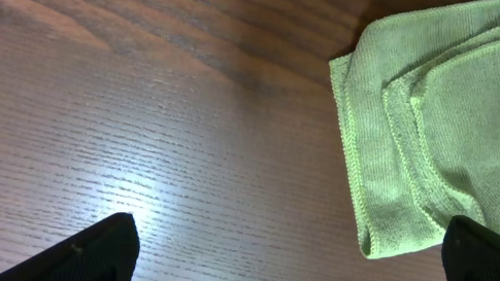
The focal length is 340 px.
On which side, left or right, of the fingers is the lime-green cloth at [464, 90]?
right

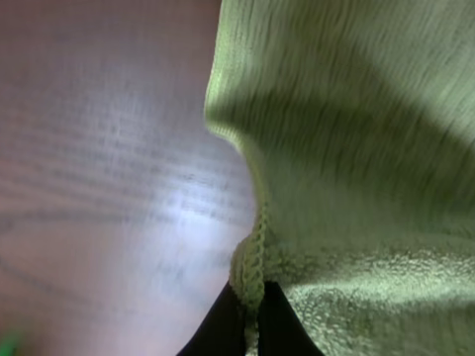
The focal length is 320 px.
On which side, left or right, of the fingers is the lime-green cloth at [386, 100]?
right

